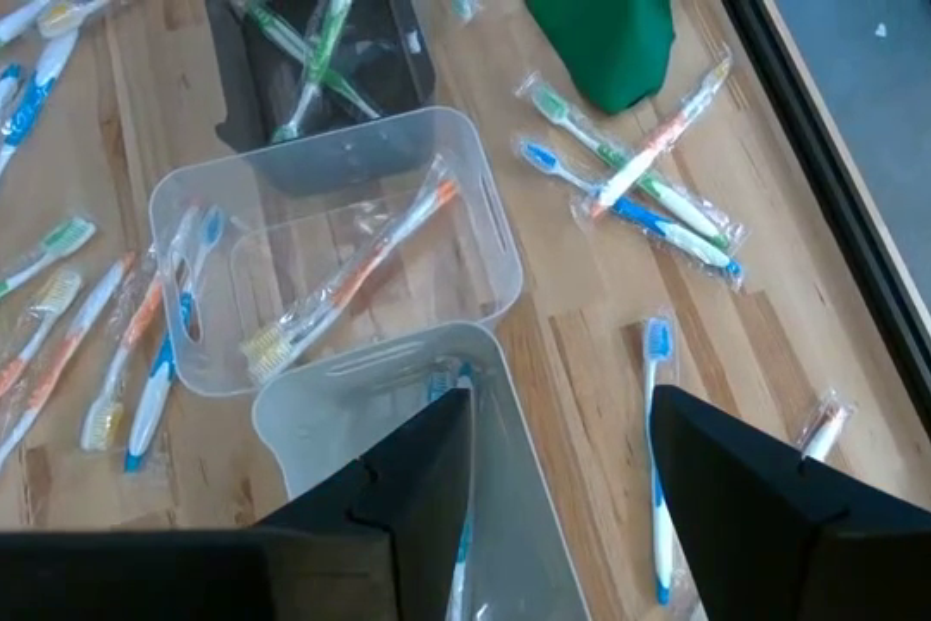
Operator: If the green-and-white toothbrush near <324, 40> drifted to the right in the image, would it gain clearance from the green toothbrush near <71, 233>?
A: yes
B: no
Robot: A
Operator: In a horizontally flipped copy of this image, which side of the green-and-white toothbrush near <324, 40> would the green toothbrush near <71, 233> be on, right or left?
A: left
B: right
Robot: B
